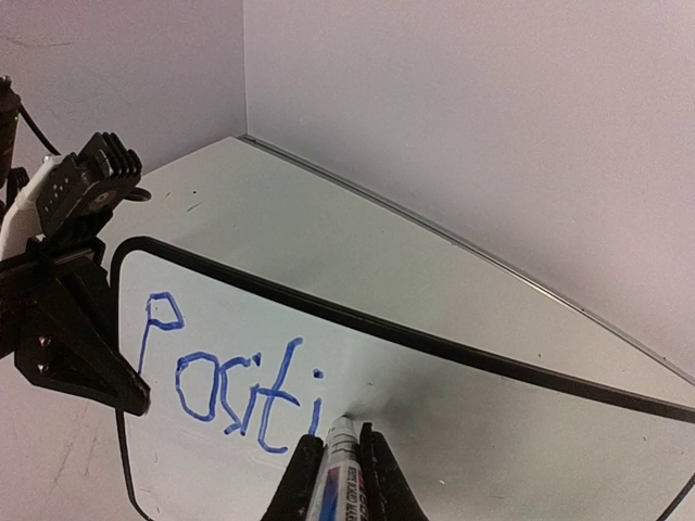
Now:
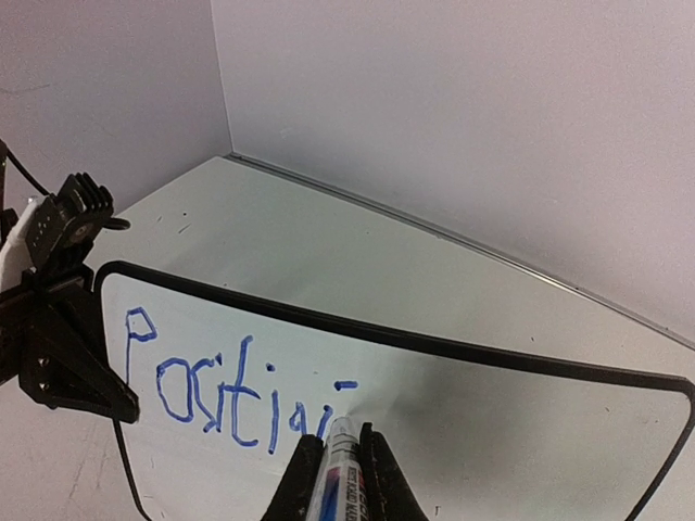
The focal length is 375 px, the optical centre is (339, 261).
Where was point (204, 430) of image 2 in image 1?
[225, 432]
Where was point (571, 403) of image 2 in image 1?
[612, 426]
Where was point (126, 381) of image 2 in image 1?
[138, 370]
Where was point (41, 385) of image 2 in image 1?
[40, 367]
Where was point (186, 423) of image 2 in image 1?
[204, 422]
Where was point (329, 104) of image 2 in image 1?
[355, 96]
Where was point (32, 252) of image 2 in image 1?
[42, 217]
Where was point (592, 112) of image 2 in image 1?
[622, 137]
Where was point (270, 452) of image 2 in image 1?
hidden
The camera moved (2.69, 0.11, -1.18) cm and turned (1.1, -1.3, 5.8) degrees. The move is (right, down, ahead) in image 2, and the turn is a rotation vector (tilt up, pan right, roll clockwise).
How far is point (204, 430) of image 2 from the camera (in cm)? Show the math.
Same point in image 1: (225, 432)
Lens distortion: too large to triangulate
Depth by eye ≈ 17.1 cm
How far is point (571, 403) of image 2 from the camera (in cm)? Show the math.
Same point in image 1: (612, 426)
Lens distortion: too large to triangulate
Depth by eye ≈ 12.0 cm
